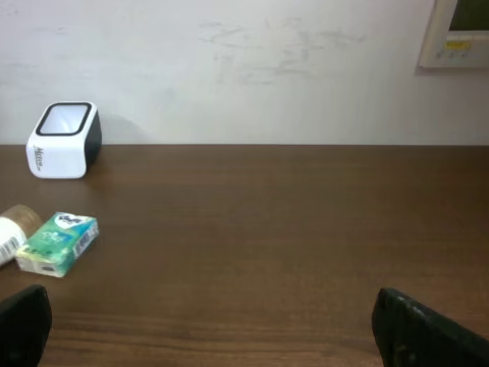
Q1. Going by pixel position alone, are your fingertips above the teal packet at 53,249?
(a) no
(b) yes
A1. a

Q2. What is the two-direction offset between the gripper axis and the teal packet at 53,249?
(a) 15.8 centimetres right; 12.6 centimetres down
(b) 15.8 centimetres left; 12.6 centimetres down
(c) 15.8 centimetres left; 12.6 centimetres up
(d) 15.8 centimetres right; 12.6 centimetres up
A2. b

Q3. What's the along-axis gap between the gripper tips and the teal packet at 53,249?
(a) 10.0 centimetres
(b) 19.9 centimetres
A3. b

